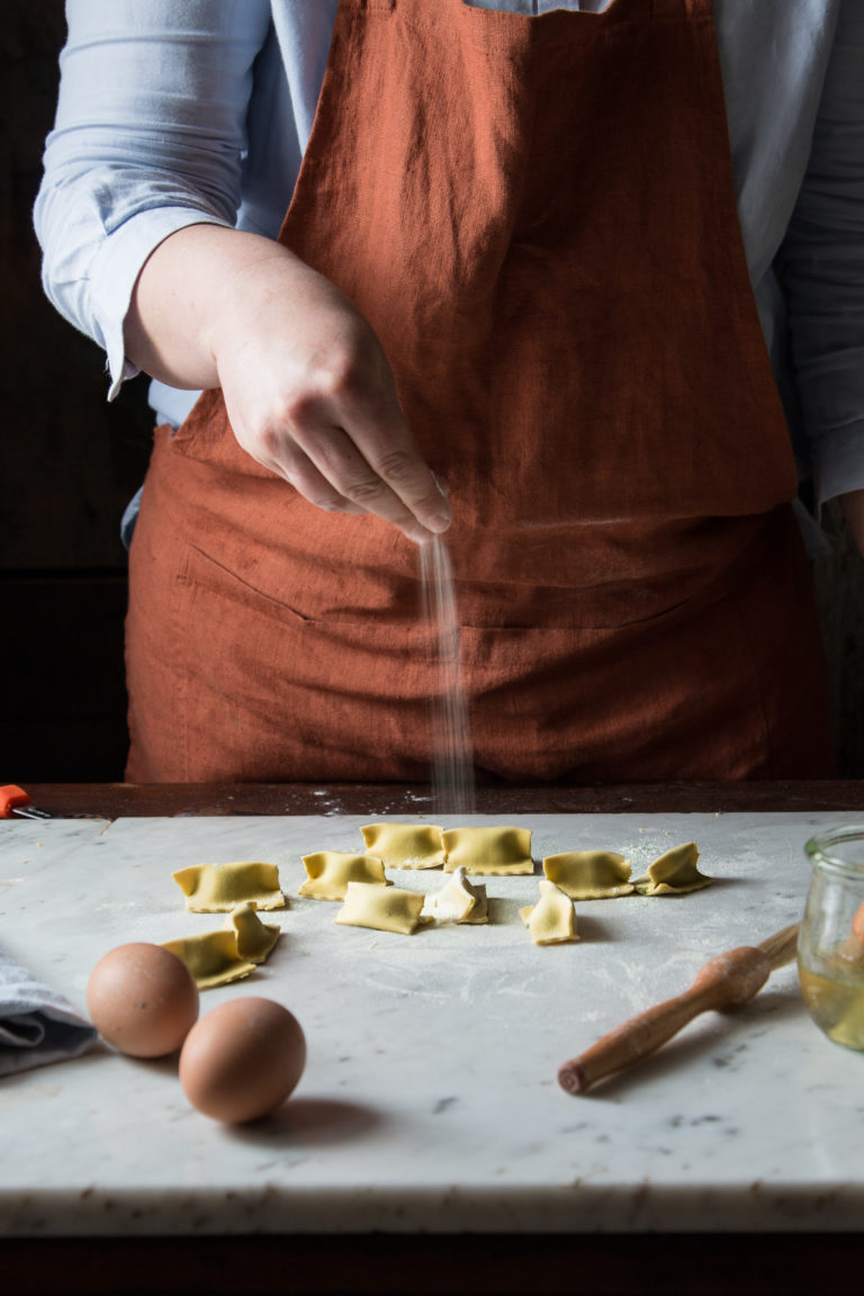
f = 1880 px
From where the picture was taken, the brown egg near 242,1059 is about 70.6 centimetres away.
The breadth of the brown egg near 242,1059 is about 4.4 centimetres.
